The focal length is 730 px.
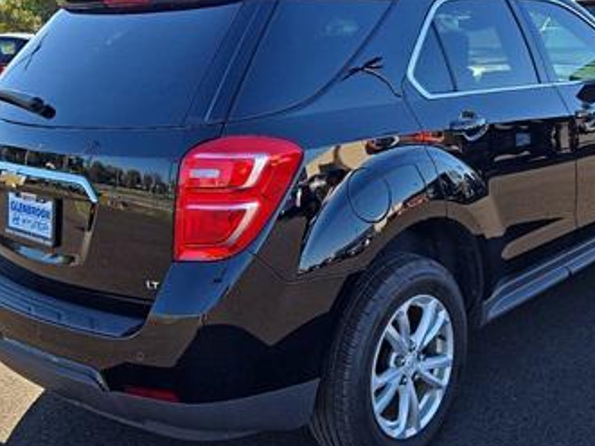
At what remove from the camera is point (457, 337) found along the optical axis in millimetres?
2906

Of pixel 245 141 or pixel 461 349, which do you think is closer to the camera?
pixel 245 141

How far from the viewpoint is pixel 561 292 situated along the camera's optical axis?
425cm

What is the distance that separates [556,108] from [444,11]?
31.9 inches

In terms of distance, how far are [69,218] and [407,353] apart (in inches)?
50.4

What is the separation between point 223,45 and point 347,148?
52 cm

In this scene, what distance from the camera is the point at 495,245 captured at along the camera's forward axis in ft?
10.1

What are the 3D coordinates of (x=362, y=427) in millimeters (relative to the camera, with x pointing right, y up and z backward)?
(219, -680, -2521)

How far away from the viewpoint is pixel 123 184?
7.40ft

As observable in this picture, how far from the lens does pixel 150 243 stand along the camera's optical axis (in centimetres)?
224

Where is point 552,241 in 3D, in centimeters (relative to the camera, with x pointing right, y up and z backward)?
(122, -9, -347)

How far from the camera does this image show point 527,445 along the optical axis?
2.84 meters

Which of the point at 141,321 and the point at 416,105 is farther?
the point at 416,105

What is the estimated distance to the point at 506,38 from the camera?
329 cm

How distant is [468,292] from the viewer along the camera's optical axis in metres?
3.07

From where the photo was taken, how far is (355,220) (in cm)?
239

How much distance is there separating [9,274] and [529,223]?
7.13ft

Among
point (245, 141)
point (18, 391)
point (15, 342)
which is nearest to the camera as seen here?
point (245, 141)

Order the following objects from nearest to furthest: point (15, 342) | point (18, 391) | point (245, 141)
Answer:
point (245, 141), point (15, 342), point (18, 391)

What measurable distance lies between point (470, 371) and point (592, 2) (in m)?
10.4

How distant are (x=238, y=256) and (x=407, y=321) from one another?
0.81 metres

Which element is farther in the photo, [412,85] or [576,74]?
[576,74]

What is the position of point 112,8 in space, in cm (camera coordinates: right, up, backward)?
(-71, 82, -274)
